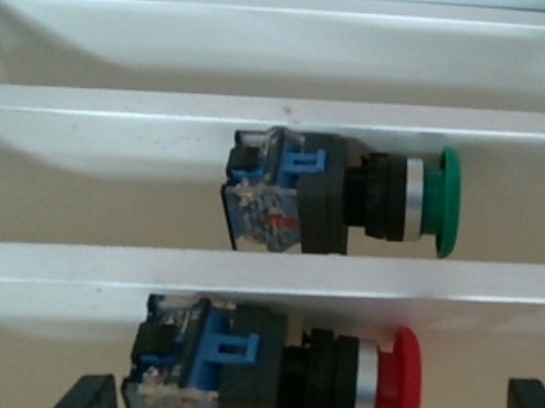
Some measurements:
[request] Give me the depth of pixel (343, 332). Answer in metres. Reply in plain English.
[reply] The distance from the camera to pixel (343, 332) is 0.190 m.
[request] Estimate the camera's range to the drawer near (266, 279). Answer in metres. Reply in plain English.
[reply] The distance from the camera to the drawer near (266, 279) is 0.177 m.
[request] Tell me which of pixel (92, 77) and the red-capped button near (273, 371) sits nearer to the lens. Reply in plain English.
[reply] Comparing how far pixel (92, 77) and the red-capped button near (273, 371) are from the camera, the nearer is the red-capped button near (273, 371).
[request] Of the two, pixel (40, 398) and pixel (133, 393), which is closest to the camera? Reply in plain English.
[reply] Comparing pixel (40, 398) with pixel (133, 393), the nearer to the camera is pixel (133, 393).
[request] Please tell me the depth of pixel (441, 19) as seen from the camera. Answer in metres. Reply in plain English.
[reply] The range from the camera to pixel (441, 19) is 0.259 m.
